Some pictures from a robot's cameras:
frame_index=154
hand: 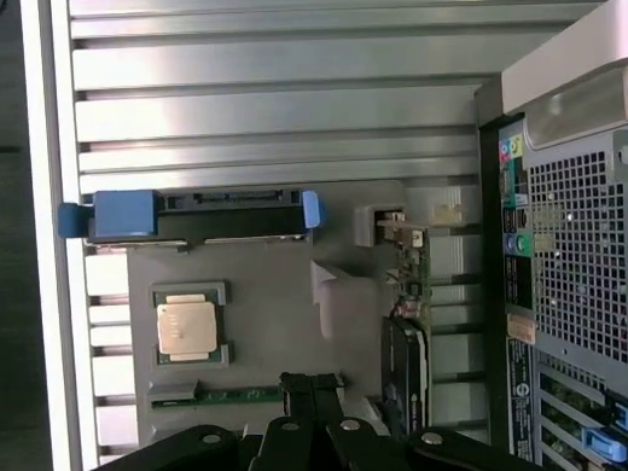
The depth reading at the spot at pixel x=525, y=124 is 0.332 meters.
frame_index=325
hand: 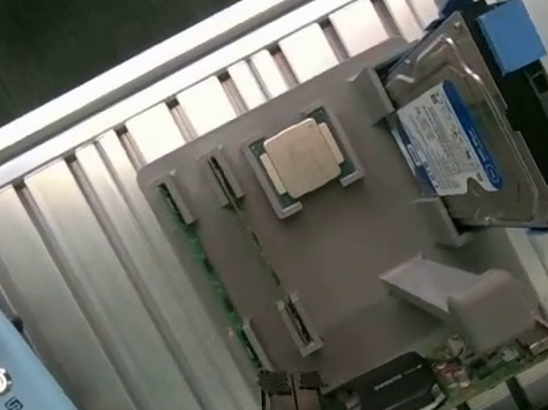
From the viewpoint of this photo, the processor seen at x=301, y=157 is 0.350 meters away.
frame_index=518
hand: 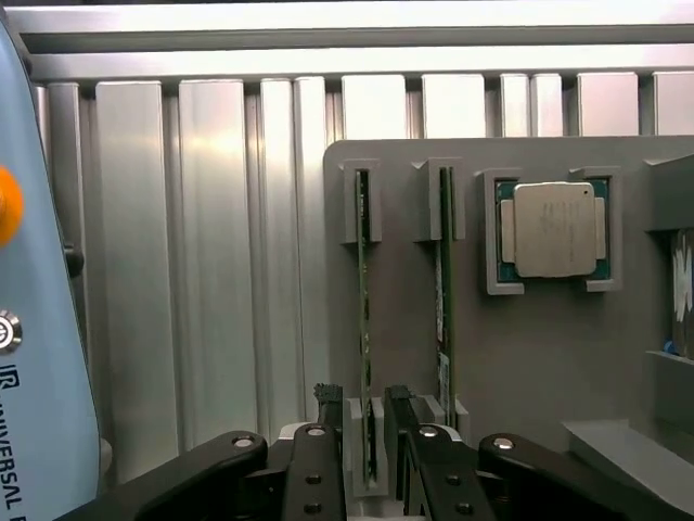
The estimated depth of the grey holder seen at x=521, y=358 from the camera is 0.208 meters.
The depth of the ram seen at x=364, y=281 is 0.188 meters.
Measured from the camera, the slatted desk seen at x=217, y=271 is 0.208 meters away.
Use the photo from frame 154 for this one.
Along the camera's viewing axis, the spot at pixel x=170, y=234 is 0.215 meters out.
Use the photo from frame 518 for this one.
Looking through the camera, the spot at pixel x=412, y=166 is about 0.205 meters away.
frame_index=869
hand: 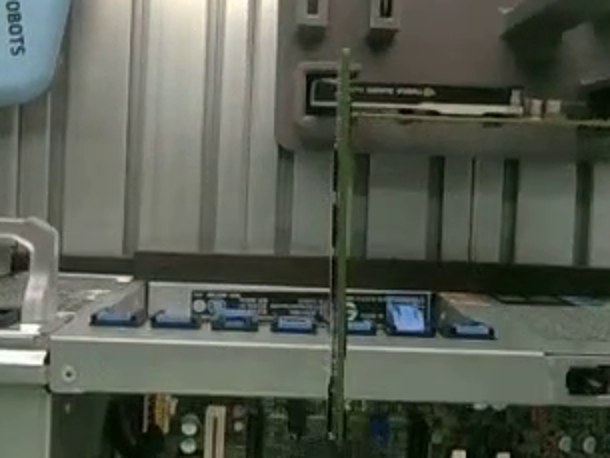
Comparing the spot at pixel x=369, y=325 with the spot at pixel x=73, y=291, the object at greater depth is the spot at pixel x=73, y=291.
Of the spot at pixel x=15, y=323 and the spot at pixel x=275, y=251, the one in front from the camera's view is the spot at pixel x=15, y=323.
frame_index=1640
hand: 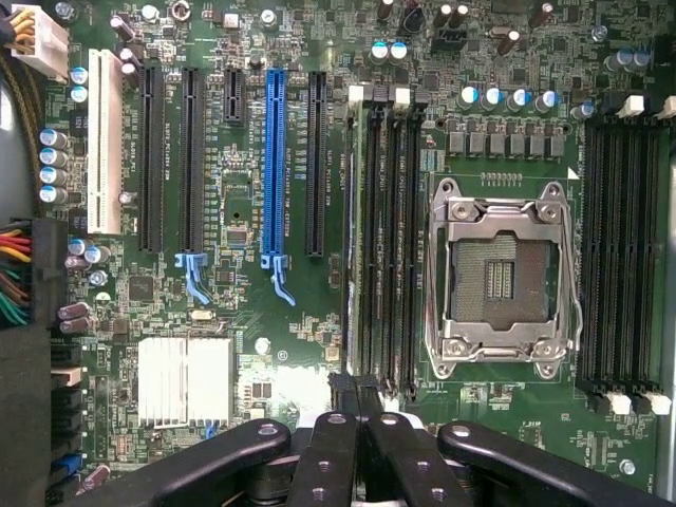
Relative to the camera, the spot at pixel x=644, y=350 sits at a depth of 0.216 meters.
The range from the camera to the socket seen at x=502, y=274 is 0.213 meters.
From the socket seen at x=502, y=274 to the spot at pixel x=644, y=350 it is 0.087 meters.
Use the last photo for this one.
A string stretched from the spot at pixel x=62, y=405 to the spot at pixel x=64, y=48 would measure 0.173 meters.
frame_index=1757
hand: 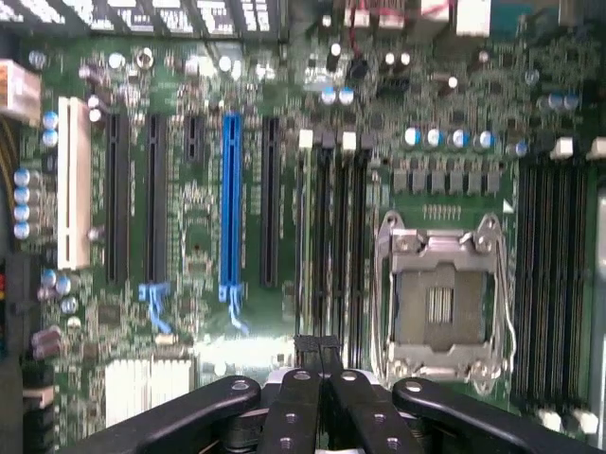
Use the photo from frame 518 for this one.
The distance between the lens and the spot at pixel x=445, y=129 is 0.211 meters.
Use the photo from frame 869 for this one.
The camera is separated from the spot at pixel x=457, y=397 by 0.248 meters.
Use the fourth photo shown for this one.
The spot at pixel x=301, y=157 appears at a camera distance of 0.413 meters.
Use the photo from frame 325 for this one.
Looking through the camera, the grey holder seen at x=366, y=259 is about 0.365 meters away.
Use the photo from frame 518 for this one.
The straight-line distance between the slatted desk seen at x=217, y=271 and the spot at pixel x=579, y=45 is 0.217 meters.
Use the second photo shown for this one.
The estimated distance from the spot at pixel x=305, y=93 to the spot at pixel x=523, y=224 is 0.171 meters.
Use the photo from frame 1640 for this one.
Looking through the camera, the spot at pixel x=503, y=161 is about 0.214 meters away.
